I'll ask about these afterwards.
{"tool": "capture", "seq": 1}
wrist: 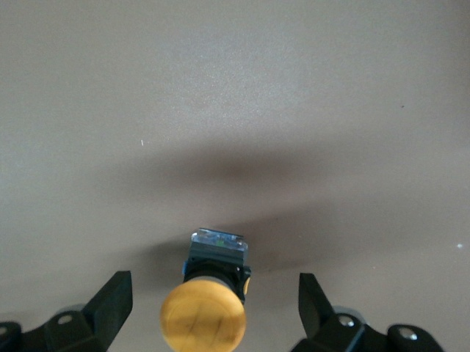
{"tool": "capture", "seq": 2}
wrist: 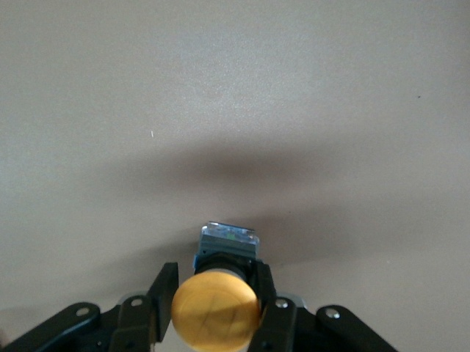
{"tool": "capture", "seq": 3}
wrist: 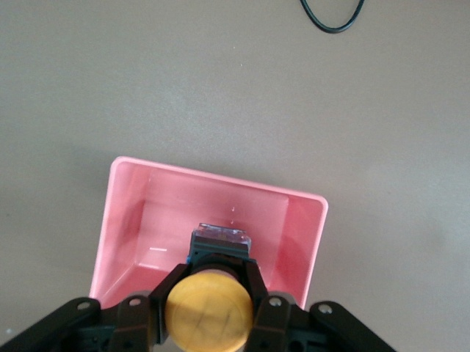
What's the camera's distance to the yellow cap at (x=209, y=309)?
I'd estimate 12 cm.
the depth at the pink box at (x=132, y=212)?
Roughly 23 cm from the viewpoint.
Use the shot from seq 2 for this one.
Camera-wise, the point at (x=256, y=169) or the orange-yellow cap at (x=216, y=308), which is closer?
Should be the orange-yellow cap at (x=216, y=308).
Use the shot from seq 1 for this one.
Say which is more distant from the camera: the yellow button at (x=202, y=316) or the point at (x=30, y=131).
The point at (x=30, y=131) is more distant.
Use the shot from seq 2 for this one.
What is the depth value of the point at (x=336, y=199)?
Somewhere near 19 cm.
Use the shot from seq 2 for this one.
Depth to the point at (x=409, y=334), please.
Around 20 cm.
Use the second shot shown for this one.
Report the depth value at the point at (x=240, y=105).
The camera is 18 cm from the point at (x=240, y=105).
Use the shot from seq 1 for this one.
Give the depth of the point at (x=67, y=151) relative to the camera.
Estimated at 19 cm.
